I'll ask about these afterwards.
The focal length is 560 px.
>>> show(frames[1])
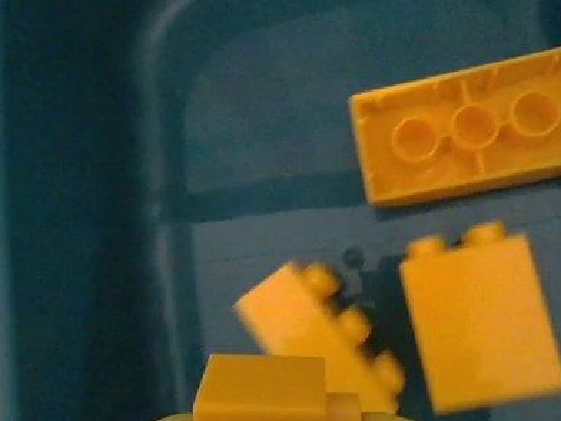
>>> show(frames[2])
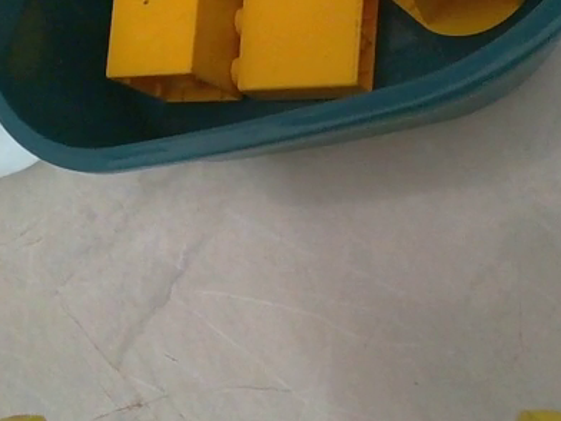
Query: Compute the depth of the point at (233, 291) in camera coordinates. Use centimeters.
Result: 19.0 cm
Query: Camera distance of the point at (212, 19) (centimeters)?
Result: 16.7 cm
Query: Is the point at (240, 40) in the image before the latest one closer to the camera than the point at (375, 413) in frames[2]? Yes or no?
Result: No
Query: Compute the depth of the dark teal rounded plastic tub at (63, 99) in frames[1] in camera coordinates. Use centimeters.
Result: 16.5 cm
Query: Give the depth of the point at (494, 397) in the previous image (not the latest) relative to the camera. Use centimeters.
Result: 13.7 cm
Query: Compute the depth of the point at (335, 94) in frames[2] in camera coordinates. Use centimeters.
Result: 16.8 cm
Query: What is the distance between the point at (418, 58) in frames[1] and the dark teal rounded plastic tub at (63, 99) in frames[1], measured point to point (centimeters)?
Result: 11.1 cm
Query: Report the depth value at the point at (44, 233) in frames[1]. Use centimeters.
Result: 15.0 cm
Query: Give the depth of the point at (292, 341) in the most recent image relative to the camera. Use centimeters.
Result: 18.0 cm
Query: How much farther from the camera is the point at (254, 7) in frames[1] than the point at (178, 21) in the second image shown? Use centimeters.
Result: 3.4 cm
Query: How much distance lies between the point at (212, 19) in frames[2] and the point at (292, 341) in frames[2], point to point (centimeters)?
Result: 10.2 cm
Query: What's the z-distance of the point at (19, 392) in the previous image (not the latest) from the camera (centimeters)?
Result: 13.4 cm
